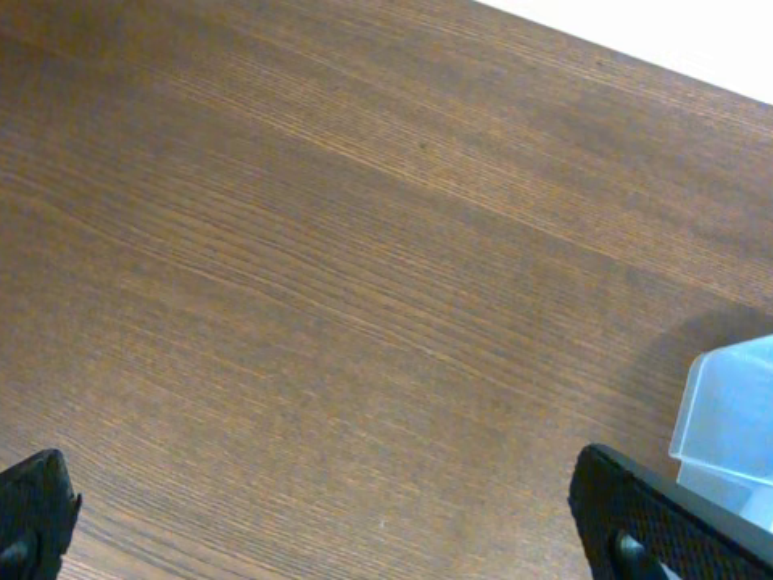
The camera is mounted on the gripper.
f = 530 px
Prompt: Work out how far the gripper fingertips are from the container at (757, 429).
A) 33.3 centimetres B) 54.4 centimetres
Response: A

